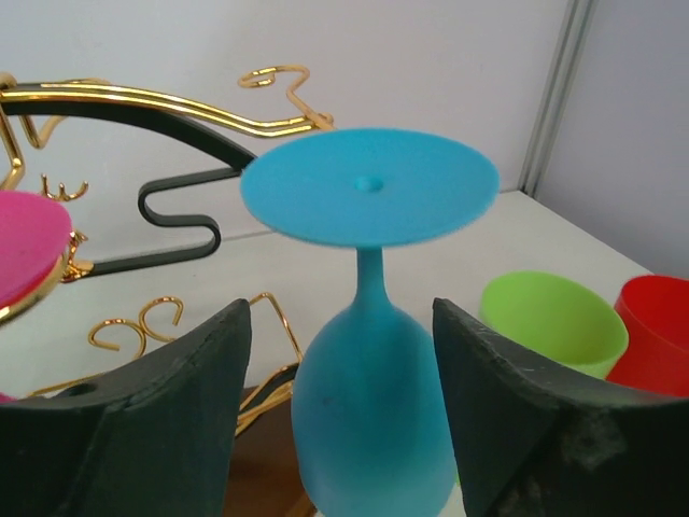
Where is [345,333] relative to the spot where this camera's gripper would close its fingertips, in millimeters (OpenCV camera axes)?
(1, 10, 11)

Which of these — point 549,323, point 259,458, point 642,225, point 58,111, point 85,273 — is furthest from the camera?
point 642,225

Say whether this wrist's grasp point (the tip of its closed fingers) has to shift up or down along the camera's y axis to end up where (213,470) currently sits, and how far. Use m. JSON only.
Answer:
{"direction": "down", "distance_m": 0.035}

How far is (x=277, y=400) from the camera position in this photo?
301 mm

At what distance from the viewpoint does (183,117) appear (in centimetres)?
19.0

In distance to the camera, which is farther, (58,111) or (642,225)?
(642,225)

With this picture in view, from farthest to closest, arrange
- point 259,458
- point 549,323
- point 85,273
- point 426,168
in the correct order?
1. point 259,458
2. point 549,323
3. point 85,273
4. point 426,168

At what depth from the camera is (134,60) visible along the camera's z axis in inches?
18.77

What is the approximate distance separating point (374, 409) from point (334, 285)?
386 millimetres

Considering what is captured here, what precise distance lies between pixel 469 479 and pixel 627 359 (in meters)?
0.207

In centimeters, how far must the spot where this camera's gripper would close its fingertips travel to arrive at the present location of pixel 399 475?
7.3

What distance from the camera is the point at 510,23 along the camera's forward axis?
62.5cm

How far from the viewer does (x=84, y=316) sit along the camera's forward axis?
47.9 cm

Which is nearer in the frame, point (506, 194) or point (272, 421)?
point (272, 421)

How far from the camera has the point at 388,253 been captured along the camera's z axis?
23.86 inches

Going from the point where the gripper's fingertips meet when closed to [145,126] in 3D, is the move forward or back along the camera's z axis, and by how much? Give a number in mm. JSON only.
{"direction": "forward", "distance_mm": 34}

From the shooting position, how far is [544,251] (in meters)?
0.621

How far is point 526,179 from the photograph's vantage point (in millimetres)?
807

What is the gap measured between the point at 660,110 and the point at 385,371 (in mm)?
650

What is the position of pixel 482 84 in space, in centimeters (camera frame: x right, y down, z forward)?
(21.6, -27.9, 66.6)

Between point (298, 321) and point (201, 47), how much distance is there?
34.4cm

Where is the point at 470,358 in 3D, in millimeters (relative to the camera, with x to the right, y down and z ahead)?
(31, 25, 104)

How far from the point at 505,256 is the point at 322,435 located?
0.504 metres

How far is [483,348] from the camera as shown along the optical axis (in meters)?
0.099

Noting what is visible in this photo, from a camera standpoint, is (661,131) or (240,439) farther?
(661,131)

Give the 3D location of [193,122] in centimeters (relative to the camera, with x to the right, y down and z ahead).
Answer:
(-7.2, -6.3, 19.3)

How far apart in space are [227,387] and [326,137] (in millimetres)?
90
